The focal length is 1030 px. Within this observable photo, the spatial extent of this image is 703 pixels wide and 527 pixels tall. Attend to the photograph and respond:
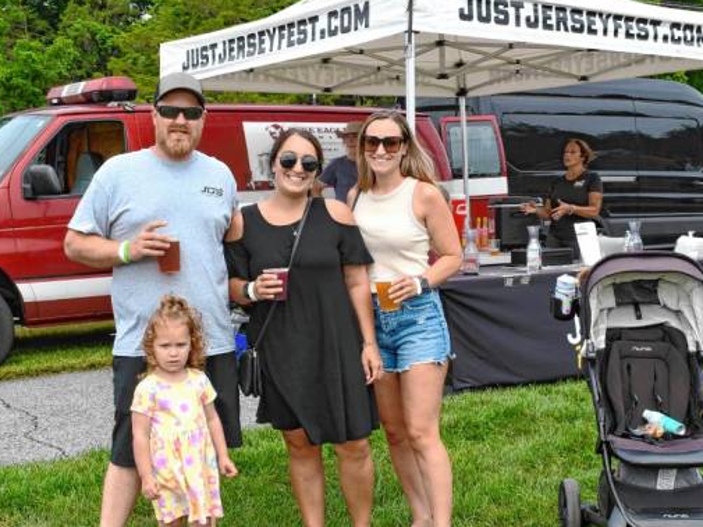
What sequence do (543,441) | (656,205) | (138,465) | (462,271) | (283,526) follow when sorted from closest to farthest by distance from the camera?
(138,465) < (283,526) < (543,441) < (462,271) < (656,205)

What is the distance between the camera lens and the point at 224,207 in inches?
158

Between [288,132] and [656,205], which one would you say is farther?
[656,205]

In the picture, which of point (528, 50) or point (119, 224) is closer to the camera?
point (119, 224)

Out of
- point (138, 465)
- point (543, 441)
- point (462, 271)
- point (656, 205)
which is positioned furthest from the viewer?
point (656, 205)

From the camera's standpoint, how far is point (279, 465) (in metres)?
5.62

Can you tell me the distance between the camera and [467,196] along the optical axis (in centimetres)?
1082

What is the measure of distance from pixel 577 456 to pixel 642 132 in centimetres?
1054

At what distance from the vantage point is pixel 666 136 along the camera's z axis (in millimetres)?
15385

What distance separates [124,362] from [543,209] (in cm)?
579

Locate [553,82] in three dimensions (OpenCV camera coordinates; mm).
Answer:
(2159, -1936, 11007)

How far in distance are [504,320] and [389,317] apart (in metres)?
3.22

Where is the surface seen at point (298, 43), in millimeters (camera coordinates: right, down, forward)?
(-408, -1700, 8021)

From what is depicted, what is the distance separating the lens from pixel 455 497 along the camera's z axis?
4972mm

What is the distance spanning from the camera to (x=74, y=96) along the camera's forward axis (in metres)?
9.60

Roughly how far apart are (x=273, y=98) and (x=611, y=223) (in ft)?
21.3

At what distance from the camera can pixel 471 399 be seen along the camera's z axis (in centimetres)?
689

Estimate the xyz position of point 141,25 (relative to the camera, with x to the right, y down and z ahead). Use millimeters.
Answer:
(-4375, -4959, 21732)

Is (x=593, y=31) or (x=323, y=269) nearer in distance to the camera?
(x=323, y=269)

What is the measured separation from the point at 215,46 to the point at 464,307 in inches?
142

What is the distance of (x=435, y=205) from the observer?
4150 millimetres

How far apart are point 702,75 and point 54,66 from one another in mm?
22646

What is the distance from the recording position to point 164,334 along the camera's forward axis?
3709 millimetres
